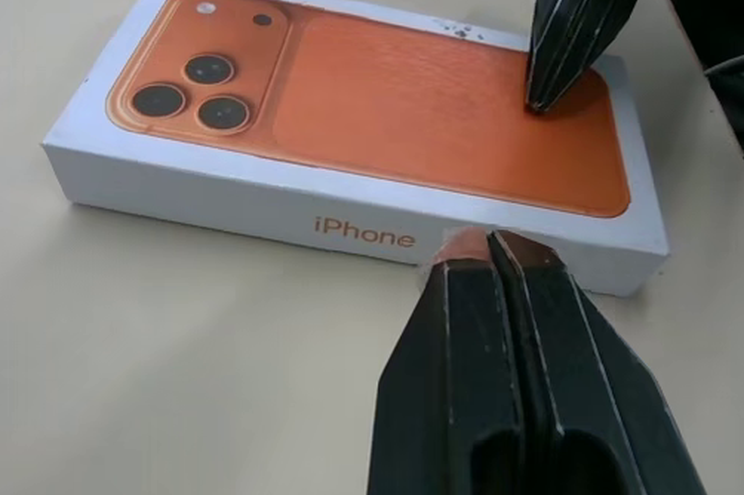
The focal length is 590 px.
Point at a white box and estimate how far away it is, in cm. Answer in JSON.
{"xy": [249, 196], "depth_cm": 16.2}
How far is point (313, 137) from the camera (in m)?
0.171
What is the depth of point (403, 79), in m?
0.194
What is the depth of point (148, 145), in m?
0.158
